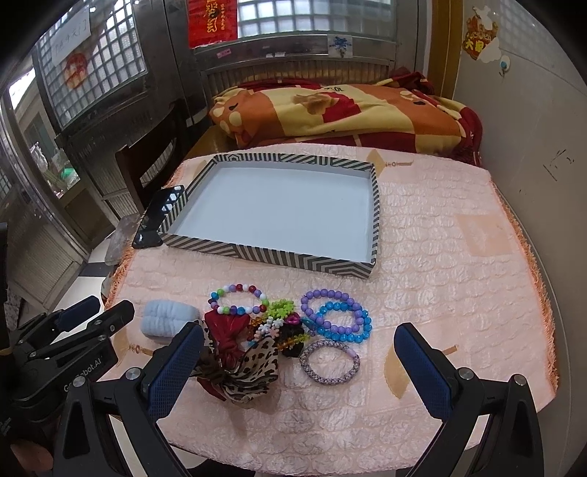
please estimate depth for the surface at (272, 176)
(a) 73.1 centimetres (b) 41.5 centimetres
b
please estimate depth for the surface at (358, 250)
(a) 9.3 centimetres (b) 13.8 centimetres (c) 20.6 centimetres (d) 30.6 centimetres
d
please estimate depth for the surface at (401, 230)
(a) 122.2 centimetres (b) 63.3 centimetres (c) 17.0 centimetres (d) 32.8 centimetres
d
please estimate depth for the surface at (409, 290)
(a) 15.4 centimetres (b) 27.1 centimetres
b
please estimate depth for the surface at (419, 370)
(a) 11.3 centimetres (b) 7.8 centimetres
b
